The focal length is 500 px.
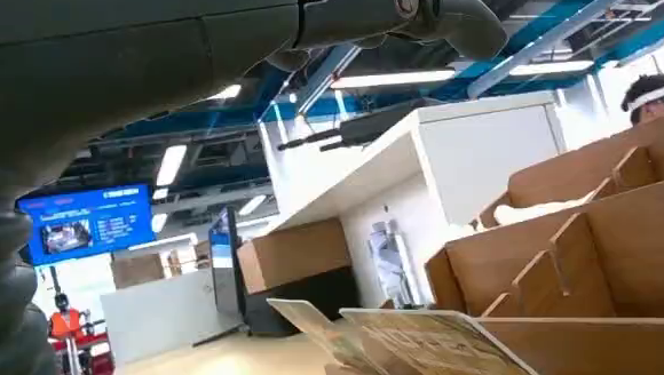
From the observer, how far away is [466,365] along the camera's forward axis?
10.5 cm

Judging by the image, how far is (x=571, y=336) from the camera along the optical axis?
0.125 metres

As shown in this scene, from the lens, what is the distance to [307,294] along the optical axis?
1.077 metres

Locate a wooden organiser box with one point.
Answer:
(619, 292)

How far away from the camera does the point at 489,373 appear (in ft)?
0.327

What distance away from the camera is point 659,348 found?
0.338ft

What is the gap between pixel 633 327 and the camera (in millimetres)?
108

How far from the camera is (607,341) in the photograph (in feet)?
0.378

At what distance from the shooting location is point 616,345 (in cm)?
11.3

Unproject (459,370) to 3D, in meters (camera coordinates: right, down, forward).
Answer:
(0.030, 0.043, 0.111)
